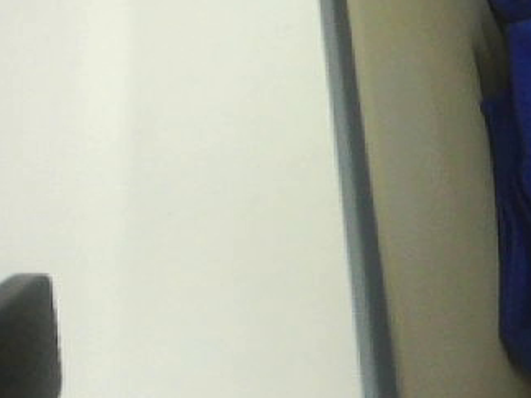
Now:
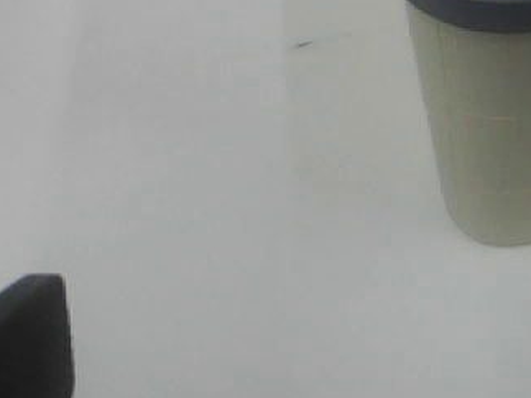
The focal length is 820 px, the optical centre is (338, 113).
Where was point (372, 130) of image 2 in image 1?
hidden
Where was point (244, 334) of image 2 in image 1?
out of view
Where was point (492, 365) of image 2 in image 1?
out of view
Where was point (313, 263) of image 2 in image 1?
out of view
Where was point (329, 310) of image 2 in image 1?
out of view
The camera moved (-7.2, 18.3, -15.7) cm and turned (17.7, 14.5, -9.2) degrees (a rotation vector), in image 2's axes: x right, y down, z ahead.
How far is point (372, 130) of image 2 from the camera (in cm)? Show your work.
Match in image 1: hidden, so can't triangulate
Depth by eye ≈ 50.9 cm
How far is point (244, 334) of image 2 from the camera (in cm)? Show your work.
Match in image 1: out of view, so can't triangulate
Depth by eye ≈ 43.9 cm
